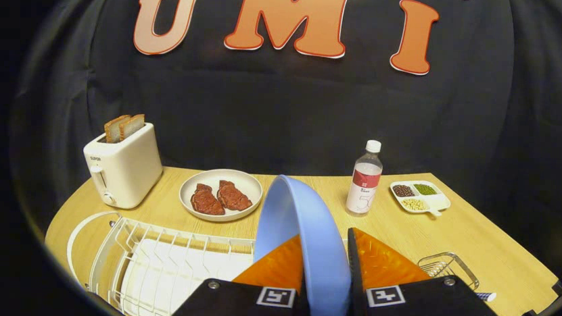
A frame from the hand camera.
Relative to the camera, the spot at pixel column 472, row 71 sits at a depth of 0.51 meters.
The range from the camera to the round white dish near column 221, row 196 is 0.49 meters.
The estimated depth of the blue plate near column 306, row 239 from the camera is 0.10 meters.
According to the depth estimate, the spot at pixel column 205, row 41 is 0.53 meters from the camera.
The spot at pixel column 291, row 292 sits 0.07 meters from the camera.
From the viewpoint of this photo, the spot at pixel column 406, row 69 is 0.54 meters away.
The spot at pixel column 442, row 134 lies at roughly 0.65 meters from the camera.
